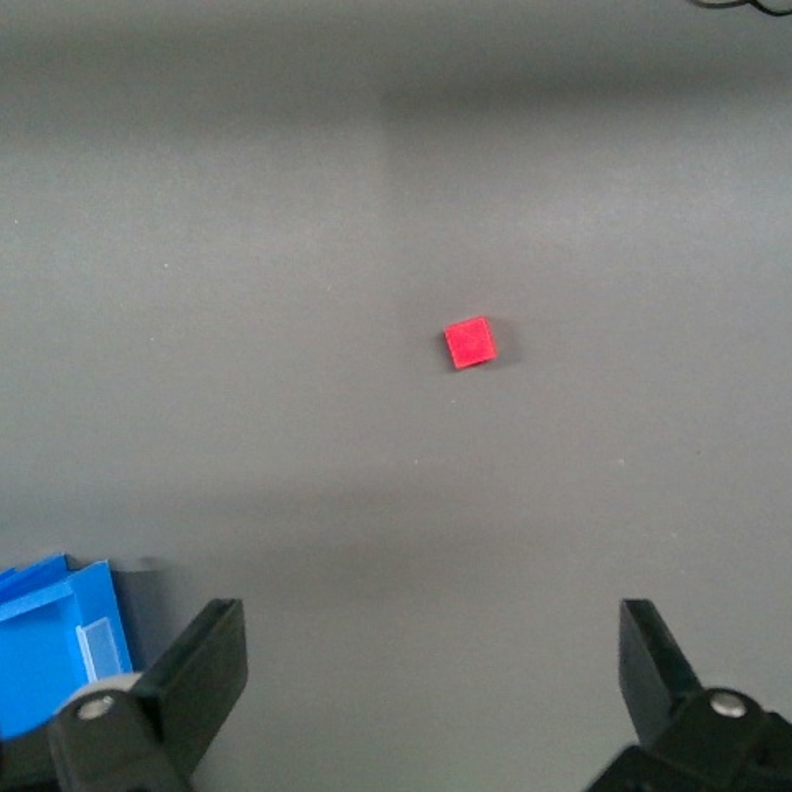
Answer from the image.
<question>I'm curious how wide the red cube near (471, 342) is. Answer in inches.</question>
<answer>1.7 inches</answer>
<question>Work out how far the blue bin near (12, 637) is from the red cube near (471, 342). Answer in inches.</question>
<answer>19.8 inches</answer>
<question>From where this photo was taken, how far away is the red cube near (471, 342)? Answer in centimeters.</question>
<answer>57.8 centimeters</answer>
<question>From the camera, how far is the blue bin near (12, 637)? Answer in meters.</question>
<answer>0.585 meters</answer>
